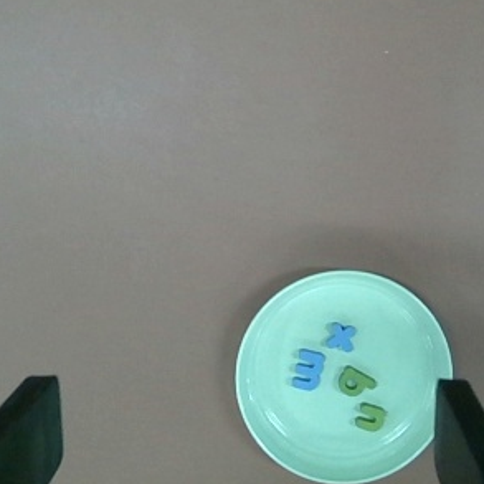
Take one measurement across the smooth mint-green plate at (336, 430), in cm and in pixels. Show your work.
Real span ~ 19.9 cm
Edges: (309, 477), (372, 275)
Apparent span = sqrt((372 - 309)**2 + (477 - 275)**2) = 212 px
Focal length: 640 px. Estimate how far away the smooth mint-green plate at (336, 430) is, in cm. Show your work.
Depth = focal length * real span / apparent span = 640 * 19.9 / 212 = 60.1 cm
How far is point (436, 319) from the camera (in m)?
0.616
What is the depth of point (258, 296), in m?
0.612
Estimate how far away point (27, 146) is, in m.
0.606
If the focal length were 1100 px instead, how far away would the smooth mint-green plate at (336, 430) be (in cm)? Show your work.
Depth = focal length * real span / apparent span = 1100 * 19.9 / 212 = 103.3 cm
